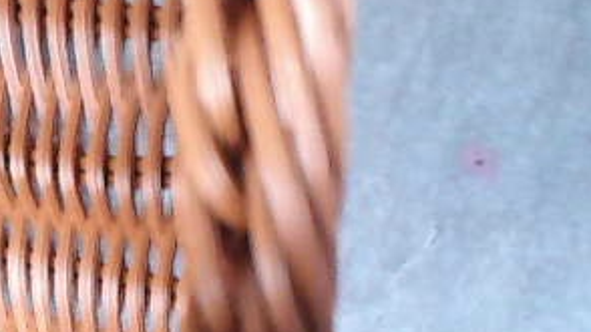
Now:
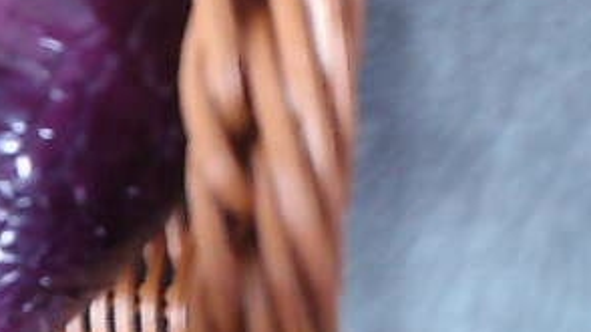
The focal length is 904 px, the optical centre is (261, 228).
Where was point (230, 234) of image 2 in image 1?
moved
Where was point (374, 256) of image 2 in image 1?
out of view
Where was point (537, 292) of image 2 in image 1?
out of view
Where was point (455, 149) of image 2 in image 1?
out of view
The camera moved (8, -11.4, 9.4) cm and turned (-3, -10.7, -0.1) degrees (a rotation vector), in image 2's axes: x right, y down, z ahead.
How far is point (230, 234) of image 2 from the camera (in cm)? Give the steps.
Match in image 1: it moved, so can't triangulate
Depth ~ 8.1 cm
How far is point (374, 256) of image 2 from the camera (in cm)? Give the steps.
Match in image 1: out of view, so can't triangulate
Depth ~ 15.3 cm
